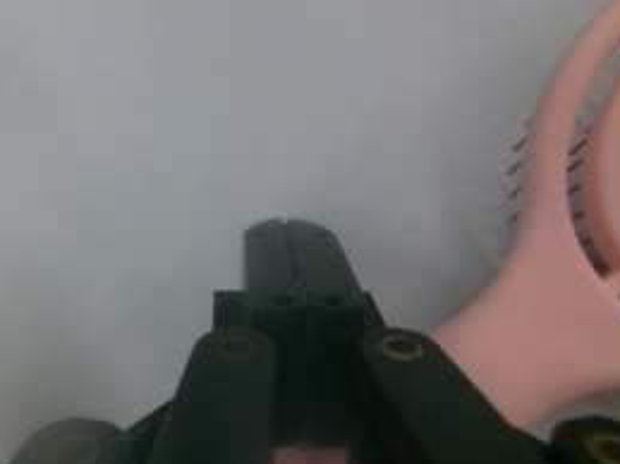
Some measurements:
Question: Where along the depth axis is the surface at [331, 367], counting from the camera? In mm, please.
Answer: I'd say 79 mm.

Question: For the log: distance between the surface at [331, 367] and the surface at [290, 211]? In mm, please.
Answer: I'd say 53 mm.

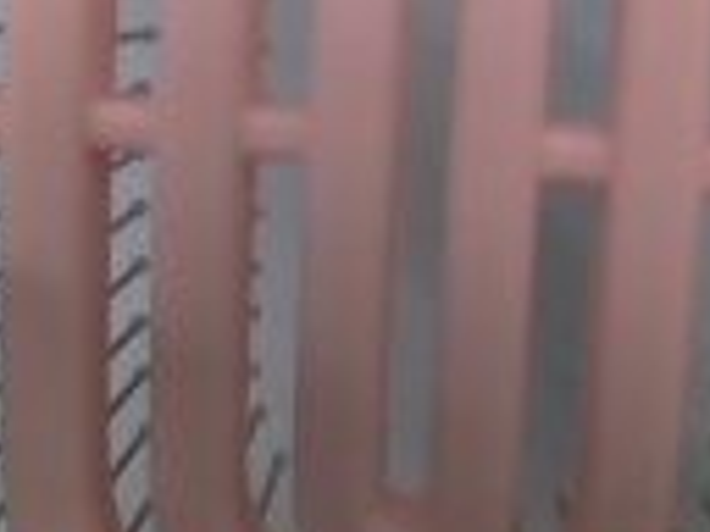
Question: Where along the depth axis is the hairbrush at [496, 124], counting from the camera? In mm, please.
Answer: I'd say 69 mm.

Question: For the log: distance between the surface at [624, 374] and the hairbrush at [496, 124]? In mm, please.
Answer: I'd say 16 mm.

